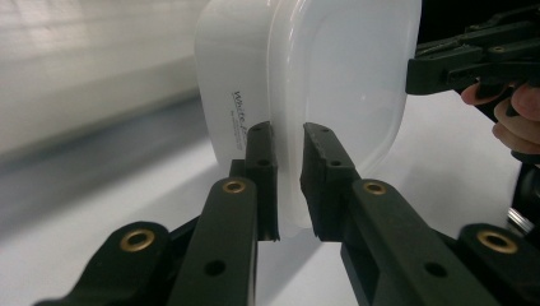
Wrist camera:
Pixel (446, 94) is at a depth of 0.466 metres.
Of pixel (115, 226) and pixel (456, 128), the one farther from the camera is pixel (456, 128).
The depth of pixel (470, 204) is 0.315 metres.
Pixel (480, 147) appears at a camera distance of 0.405 metres.
